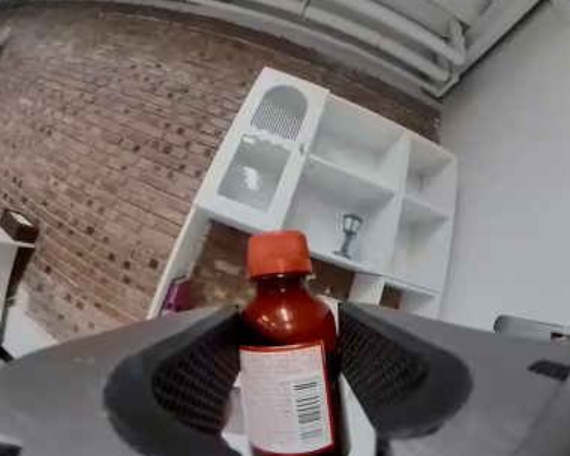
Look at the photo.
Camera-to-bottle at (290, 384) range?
100 mm
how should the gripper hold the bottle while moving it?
Firmly by its sides, kept upright
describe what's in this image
A gripper holds a reddish-brown bottle with a white label in front of a white shelving cabinet, in a room with a brick wall and pipes along the ceiling.
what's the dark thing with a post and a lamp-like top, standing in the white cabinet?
It looks like a small decorative lantern.
